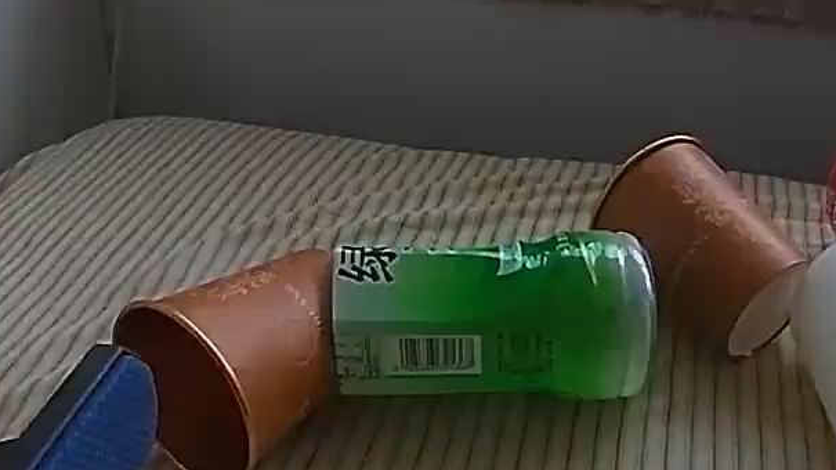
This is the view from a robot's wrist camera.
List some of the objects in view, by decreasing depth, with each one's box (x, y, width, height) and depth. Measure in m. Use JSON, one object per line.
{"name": "brown paper cup", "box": [593, 135, 211, 223], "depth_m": 0.327}
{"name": "green plastic bottle", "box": [332, 231, 323, 169], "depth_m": 0.292}

